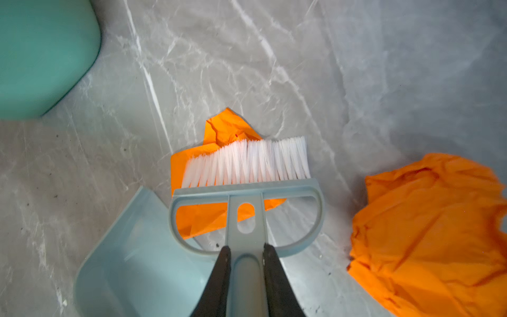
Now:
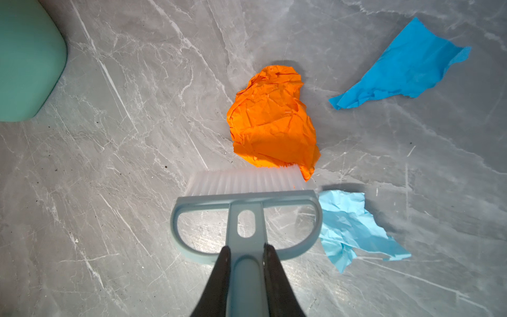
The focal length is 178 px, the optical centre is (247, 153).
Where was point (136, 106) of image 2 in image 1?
[186, 143]
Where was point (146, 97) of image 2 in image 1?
[203, 135]
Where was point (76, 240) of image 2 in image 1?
[64, 302]
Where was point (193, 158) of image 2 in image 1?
hidden
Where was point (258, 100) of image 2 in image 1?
[421, 214]
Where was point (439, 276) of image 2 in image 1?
out of view
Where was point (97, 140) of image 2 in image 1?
[120, 174]
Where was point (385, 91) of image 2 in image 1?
out of view
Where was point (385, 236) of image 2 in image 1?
out of view
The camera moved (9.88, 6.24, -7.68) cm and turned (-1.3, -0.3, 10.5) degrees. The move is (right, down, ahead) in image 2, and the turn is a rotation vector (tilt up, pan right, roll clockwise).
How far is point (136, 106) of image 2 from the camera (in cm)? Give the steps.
Match in image 1: (186, 143)
Lens distortion: small
Corrected for the turn = (186, 143) rotated by (1.3, 0.3, -10.5) degrees = (186, 150)
Parallax in x = 186 - 136 = 50 px
Pixels from centre = 186 - 247 = -61 px
Depth = (focal length · move right - pixels from centre · move ahead) / parallax = (178 · 9.88 - (-61) · (-7.68)) / 50 = (1758.64 - 468.48) / 50 = 1290.16 / 50 = 25.8 cm
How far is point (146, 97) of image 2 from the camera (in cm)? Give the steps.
Match in image 1: (203, 135)
Lens distortion: small
Corrected for the turn = (203, 135) rotated by (1.3, 0.3, -10.5) degrees = (201, 139)
Parallax in x = 201 - 146 = 55 px
Pixels from centre = 201 - 247 = -46 px
Depth = (focal length · move right - pixels from centre · move ahead) / parallax = (178 · 9.88 - (-46) · (-7.68)) / 55 = (1758.64 - 353.28) / 55 = 1405.36 / 55 = 25.6 cm
